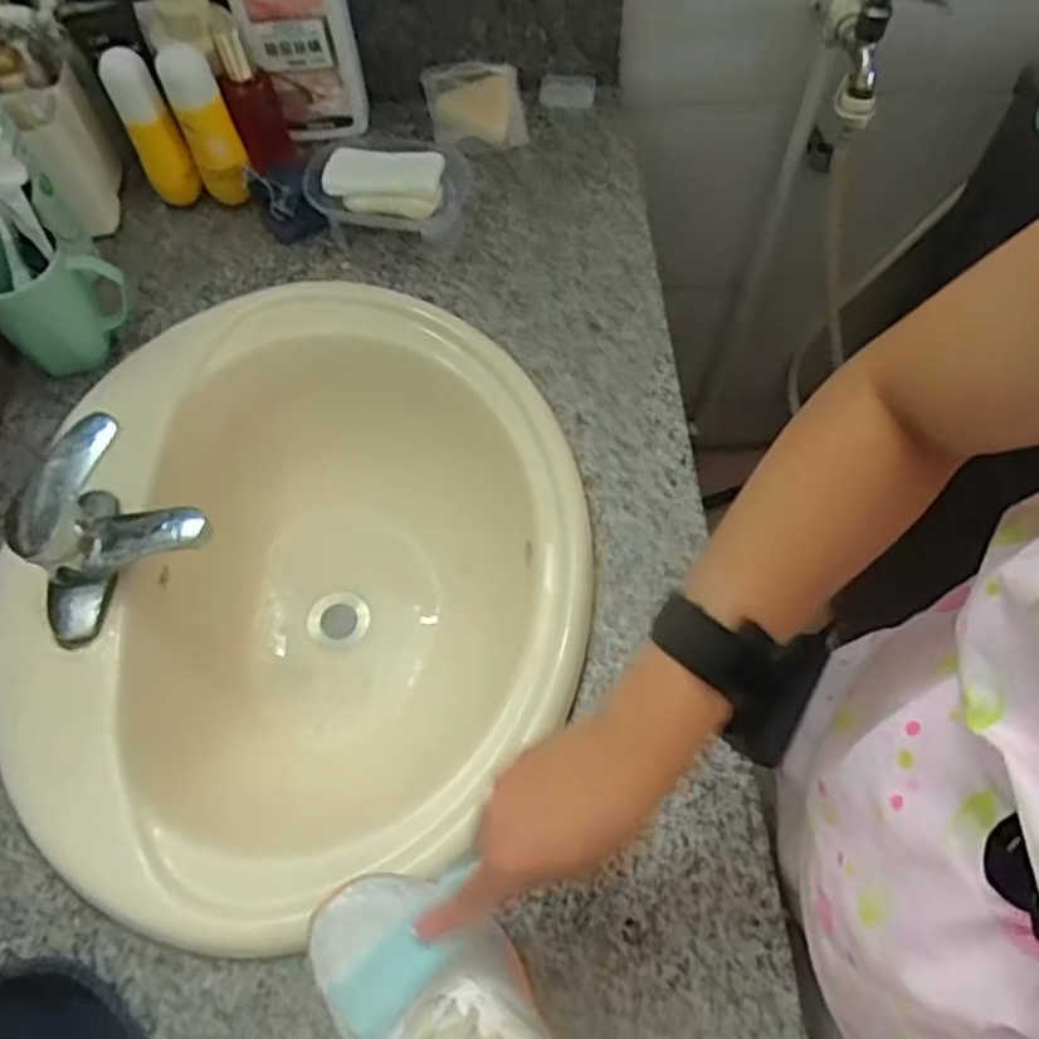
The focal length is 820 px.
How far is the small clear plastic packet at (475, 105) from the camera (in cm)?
85.8
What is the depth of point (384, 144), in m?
0.746
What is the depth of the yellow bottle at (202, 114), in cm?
75.5
